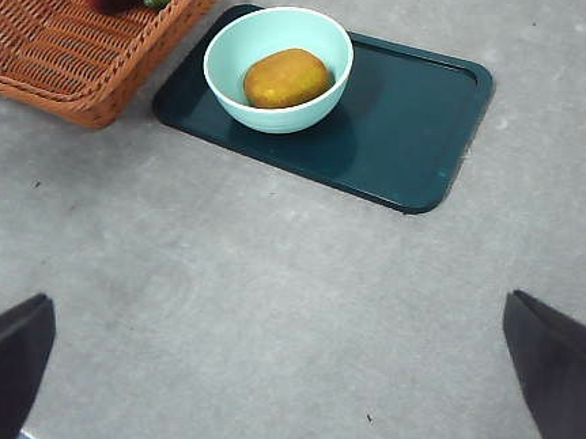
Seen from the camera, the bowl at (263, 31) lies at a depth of 0.53 m.
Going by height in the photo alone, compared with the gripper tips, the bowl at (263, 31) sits higher.
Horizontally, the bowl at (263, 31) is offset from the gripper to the left.
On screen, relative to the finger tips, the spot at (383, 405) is lower.
